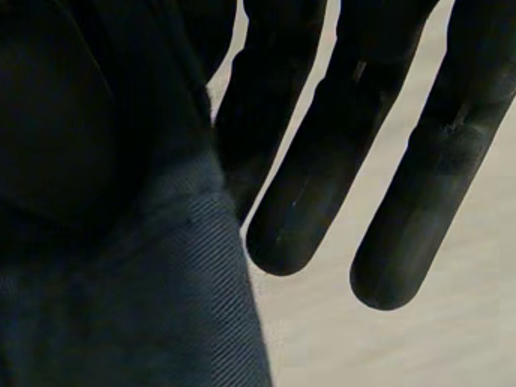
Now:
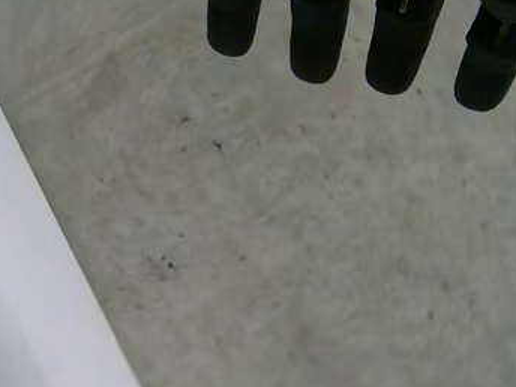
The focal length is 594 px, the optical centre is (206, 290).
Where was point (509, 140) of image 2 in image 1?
[383, 190]
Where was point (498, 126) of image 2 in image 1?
[376, 176]
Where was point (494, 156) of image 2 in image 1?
[367, 202]
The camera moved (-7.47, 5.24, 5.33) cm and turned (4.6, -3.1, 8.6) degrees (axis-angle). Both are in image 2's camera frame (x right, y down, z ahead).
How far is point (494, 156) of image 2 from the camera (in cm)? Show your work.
In image 1: (367, 202)
Lens distortion: small
With the camera's turn undone = (367, 202) rotated by (-4.6, 3.1, -8.6) degrees = (388, 224)
Shift in x = 388 - 494 = -106 px
Pixels from centre = 388 - 206 = 182 px
Depth = (focal length * move right - pixels from centre * move ahead) / shift = (594 * (-7.47) - 182 * 5.33) / (-106) = (-4437.18 - 970.06) / (-106) = -5407.24 / (-106) = 51.0 cm
